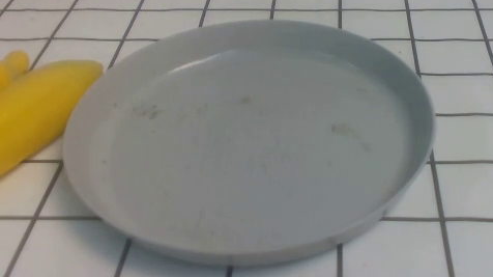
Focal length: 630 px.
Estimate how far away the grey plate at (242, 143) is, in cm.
32.8
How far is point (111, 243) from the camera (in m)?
0.301
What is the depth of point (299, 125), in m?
0.365
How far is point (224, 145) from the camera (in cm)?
35.2
